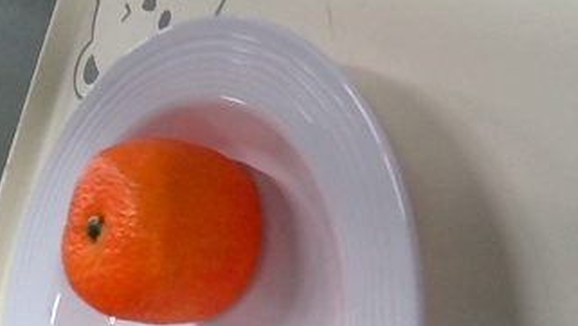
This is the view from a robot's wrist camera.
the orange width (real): 6.8 cm
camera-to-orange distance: 22.9 cm
